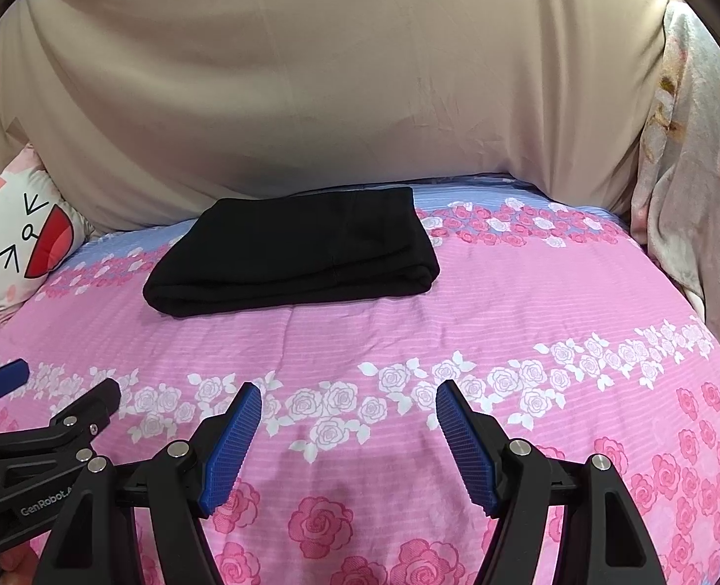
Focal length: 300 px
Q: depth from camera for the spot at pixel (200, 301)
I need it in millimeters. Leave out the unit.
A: 275
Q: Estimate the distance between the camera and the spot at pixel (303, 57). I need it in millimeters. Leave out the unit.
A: 305
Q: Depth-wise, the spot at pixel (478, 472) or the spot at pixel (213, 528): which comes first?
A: spot at pixel (478, 472)
